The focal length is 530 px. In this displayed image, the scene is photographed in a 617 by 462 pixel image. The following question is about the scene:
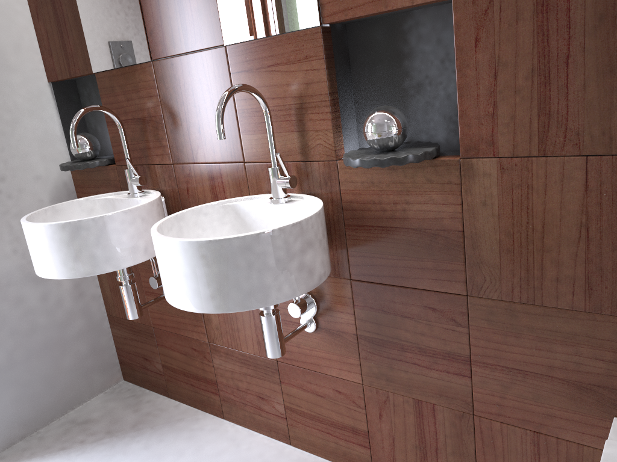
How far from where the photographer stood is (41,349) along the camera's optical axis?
6.71 feet

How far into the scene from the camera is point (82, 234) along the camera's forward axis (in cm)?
149

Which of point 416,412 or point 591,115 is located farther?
point 416,412

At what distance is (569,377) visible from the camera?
114 centimetres

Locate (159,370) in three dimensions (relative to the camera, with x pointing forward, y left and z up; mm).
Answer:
(2134, 593, -560)

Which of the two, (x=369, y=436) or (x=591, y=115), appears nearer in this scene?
(x=591, y=115)

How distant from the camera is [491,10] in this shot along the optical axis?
1.01 metres

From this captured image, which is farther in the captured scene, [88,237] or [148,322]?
[148,322]

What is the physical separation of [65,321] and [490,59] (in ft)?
6.02

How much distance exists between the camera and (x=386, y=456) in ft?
5.01

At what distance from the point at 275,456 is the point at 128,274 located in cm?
77

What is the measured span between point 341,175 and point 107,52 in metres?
0.94

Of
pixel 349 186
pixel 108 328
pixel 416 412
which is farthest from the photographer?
pixel 108 328

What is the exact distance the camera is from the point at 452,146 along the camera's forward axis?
1.26 m

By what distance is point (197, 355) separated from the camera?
1.95 metres

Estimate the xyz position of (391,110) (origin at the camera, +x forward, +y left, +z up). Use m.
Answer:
(1.17, -0.18, 0.26)

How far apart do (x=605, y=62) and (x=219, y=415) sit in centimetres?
166

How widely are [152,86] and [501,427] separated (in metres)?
1.37

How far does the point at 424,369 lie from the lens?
1.35 m

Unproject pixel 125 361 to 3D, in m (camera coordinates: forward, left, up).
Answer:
(2.28, 0.78, -0.56)

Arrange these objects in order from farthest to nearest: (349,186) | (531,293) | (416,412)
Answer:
(416,412) → (349,186) → (531,293)

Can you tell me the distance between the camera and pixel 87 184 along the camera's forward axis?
80.5 inches

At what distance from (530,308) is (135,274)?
4.72 feet
